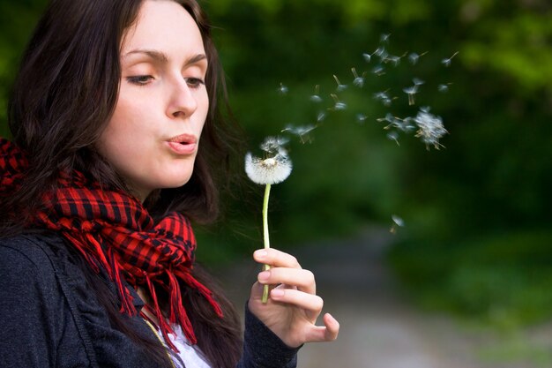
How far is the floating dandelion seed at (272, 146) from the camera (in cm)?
178.7
